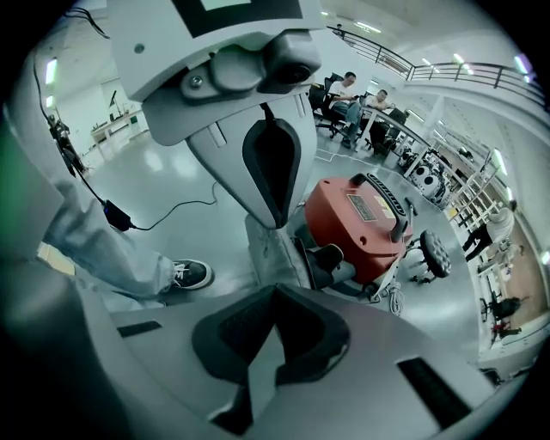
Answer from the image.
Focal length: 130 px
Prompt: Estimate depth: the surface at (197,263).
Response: 17.0 inches

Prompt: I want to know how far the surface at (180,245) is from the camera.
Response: 19.5 inches

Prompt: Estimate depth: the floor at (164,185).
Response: 26.7 inches

